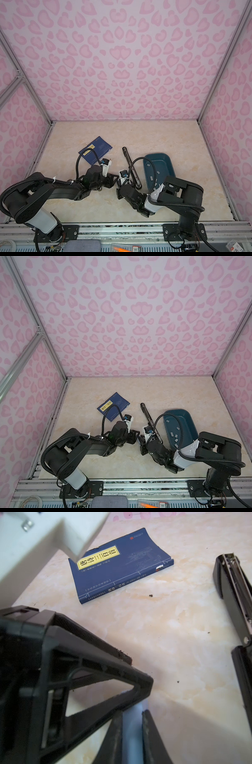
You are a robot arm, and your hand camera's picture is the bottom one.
Distance from the end of the fingers to the thin pale staple strip located at (132, 737), please. Report lengths in cm. Round it. Answer in JSON. Answer: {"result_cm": 1}
